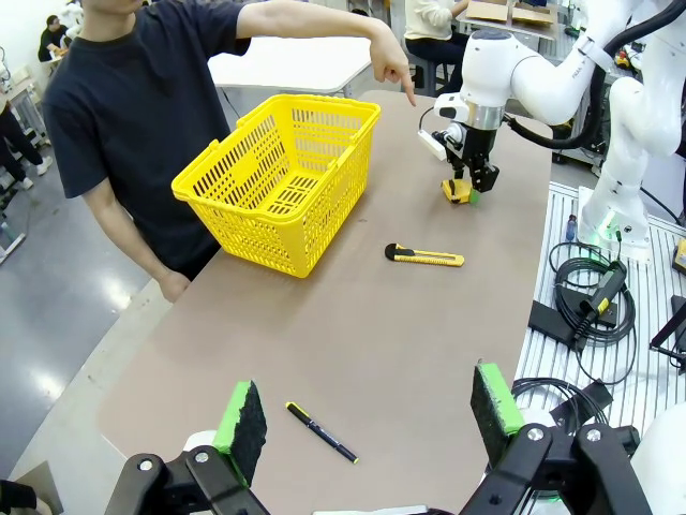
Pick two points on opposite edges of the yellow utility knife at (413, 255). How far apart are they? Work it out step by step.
True span ≈ 14.2 cm
Edges: (385, 250), (462, 264)
Span in pixels = √((462 - 385)² + (264 - 250)²) = 78 px
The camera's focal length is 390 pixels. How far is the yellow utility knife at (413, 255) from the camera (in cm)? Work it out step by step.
Depth = focal length · true span / span in pixels = 390 · 14.2 / 78 = 71.0 cm
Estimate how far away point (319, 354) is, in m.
0.596
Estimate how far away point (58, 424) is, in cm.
138.2
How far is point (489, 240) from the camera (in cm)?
71.0
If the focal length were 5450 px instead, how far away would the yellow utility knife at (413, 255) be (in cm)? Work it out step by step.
Depth = focal length · true span / span in pixels = 5450 · 14.2 / 78 = 992.2 cm
